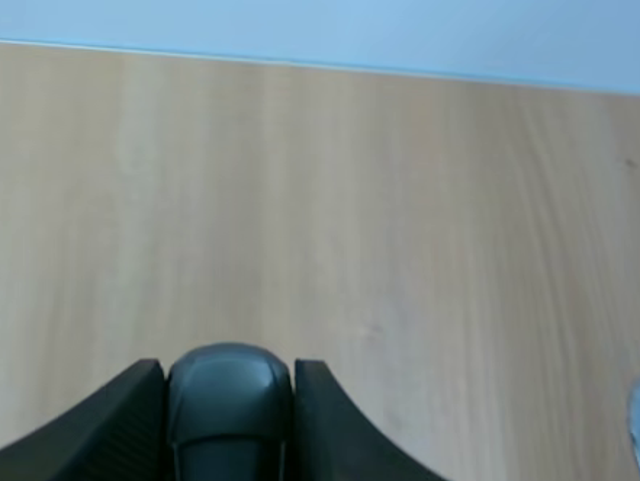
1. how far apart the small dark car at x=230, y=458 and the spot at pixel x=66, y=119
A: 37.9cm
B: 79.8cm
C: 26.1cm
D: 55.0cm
C
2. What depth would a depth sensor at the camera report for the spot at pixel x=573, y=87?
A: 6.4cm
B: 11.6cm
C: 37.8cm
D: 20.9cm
C
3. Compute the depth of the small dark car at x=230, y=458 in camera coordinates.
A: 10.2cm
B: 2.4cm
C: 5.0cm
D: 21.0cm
A
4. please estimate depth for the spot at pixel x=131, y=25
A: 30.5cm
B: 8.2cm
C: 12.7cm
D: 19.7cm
A
